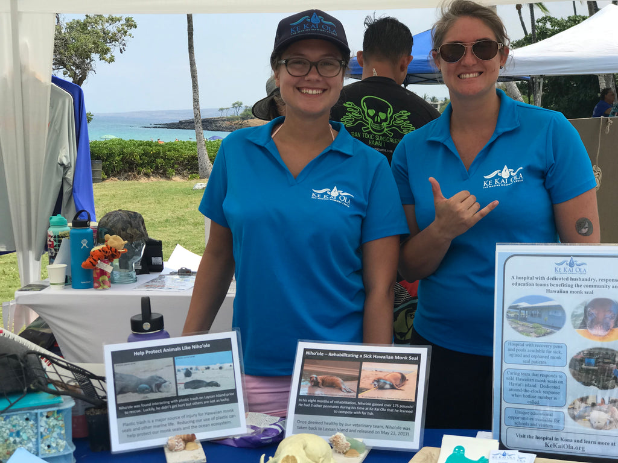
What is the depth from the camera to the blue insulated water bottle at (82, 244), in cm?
275.6
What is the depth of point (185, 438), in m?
1.176
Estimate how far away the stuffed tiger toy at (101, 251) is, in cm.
271.9
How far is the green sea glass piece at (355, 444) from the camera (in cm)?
113.6
